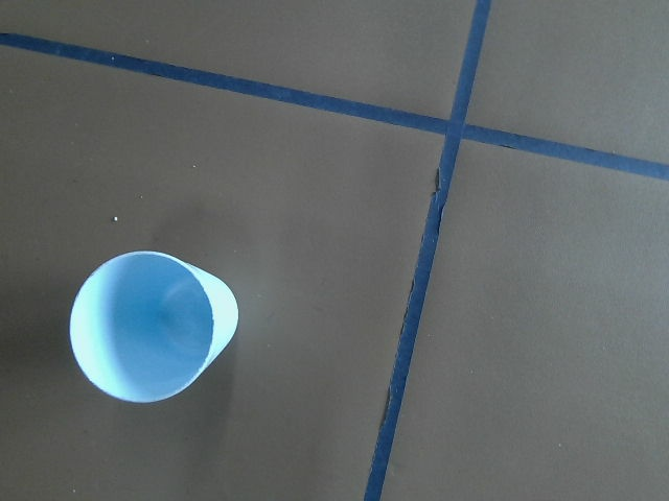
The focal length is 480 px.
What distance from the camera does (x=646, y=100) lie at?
12.53 inches

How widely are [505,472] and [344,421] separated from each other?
109 millimetres

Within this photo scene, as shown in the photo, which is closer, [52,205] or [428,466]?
[428,466]

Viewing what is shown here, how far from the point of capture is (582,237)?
0.316 metres

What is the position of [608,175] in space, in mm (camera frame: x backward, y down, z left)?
(-317, -48, -181)

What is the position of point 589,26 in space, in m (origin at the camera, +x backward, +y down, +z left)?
(-0.322, -0.149, -0.171)

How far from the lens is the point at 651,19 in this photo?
0.320 m

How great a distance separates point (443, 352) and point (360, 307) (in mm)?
62

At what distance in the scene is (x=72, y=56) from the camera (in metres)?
0.341

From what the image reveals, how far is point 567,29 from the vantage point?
32.3cm

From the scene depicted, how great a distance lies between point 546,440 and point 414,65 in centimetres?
26.4

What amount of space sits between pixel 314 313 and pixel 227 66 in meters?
0.182

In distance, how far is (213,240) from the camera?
1.083 ft

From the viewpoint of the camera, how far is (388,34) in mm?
329

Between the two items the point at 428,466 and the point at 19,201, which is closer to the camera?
the point at 428,466

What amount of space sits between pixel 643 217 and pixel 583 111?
80mm

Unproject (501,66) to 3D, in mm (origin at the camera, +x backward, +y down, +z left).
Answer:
(-324, -123, -112)

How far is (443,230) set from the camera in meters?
0.322

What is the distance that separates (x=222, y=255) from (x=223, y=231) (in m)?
0.016

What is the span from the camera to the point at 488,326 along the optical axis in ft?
1.041
